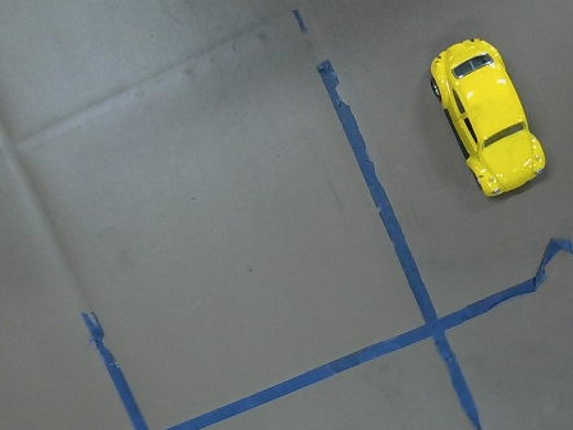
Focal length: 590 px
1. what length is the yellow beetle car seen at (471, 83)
Approximately 100 mm
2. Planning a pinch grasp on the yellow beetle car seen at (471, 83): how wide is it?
Approximately 44 mm
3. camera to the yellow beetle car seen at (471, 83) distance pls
Approximately 366 mm
